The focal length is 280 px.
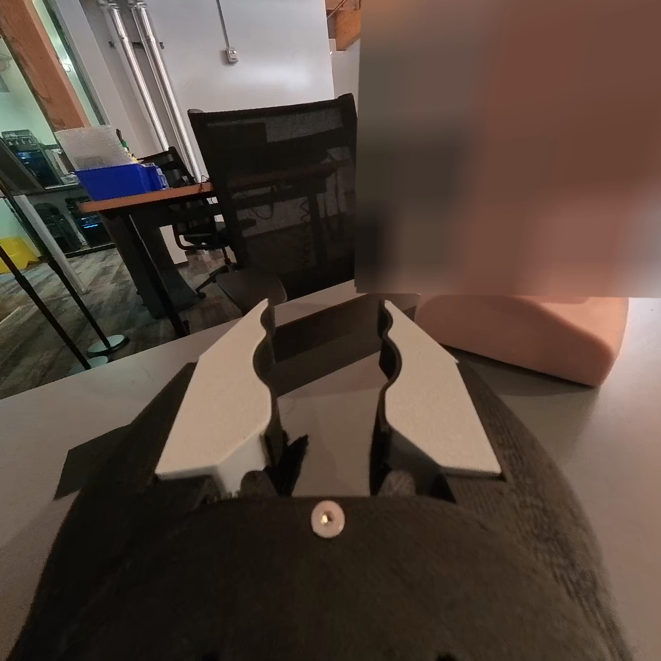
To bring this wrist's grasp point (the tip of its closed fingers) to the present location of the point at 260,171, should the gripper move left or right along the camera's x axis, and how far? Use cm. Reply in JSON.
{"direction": "left", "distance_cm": 17.4}

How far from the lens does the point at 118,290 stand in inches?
116.92

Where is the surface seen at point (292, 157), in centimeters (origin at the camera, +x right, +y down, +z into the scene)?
(-9.7, -44.6, 71.6)

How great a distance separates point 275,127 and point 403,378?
80.6 cm

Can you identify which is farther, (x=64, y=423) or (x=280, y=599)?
(x=64, y=423)

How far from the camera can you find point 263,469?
0.075 m

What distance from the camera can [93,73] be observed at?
248.1 cm

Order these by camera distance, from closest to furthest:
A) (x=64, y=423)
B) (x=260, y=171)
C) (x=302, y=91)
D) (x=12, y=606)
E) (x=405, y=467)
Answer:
(x=405, y=467)
(x=12, y=606)
(x=64, y=423)
(x=260, y=171)
(x=302, y=91)

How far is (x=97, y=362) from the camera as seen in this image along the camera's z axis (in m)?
1.705

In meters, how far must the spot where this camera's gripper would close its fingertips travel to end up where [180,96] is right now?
4.463

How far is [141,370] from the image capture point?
311 millimetres

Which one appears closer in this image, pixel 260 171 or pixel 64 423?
pixel 64 423

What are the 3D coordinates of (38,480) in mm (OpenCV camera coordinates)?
(-215, 111, 204)

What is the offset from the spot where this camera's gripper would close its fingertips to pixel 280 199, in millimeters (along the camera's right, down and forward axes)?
(-130, -325, 570)

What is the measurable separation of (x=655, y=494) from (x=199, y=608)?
216 millimetres

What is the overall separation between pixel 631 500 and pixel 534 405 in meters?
0.066

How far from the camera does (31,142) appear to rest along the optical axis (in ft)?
12.326

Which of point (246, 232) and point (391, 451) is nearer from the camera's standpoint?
point (391, 451)

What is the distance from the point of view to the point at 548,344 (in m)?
0.200

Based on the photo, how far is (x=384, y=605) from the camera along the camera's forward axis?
0.041 metres

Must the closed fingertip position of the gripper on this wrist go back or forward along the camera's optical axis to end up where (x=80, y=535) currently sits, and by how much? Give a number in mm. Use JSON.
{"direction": "back", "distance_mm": 101}

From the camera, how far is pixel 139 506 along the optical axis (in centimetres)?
5.5

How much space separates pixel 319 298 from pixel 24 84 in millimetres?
5480

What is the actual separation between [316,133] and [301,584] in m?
0.885

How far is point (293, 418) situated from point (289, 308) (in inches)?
7.92

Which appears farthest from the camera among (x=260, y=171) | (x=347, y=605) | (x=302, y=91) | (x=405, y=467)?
(x=302, y=91)

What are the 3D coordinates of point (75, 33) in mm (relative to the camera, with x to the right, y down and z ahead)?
(-2162, -2511, 2348)
